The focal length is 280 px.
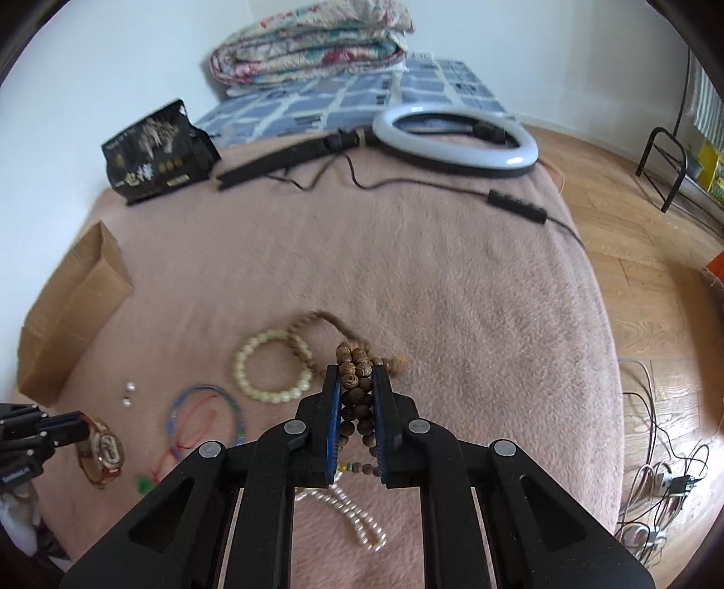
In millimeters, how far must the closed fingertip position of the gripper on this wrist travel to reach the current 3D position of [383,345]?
66

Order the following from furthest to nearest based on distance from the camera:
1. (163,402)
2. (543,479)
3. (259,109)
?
(259,109), (163,402), (543,479)

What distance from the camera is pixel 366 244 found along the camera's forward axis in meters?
0.246

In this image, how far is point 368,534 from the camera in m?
0.124

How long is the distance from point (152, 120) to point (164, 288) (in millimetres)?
301

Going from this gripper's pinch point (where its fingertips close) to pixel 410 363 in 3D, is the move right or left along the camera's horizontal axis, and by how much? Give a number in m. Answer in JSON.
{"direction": "right", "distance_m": 0.035}

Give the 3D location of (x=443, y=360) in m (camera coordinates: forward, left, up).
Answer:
(0.180, -0.059, -0.040)

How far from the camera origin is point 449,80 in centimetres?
63.0

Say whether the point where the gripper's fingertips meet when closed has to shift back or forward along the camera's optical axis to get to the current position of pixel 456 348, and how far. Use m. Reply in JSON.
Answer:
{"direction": "forward", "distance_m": 0.053}

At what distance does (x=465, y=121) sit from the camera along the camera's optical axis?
392 mm

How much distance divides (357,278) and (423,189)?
13.9 cm

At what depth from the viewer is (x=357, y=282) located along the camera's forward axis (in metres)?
0.225

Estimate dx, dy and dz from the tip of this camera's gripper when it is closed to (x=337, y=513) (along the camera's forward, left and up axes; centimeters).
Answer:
(0.5, 1.2, -9.3)

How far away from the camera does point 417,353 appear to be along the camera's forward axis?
0.186m

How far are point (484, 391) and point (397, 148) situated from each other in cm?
29.1

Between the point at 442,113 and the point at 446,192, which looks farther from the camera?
the point at 442,113

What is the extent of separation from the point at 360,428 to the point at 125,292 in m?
0.330

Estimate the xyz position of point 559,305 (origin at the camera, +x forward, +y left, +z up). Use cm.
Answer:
(18.7, -16.9, -0.3)

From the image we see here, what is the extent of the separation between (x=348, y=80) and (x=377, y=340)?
86.0cm

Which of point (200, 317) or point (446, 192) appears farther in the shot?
point (446, 192)

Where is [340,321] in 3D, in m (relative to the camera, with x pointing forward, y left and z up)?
(0.206, 0.011, -0.015)

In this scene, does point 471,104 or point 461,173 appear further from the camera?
point 471,104

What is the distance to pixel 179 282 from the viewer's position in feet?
0.845

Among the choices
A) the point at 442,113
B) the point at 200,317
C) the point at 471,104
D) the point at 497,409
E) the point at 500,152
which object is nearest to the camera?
the point at 497,409

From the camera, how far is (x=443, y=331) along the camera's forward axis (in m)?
0.191

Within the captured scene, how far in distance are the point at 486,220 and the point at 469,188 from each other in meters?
0.057

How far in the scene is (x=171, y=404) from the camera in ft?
0.601
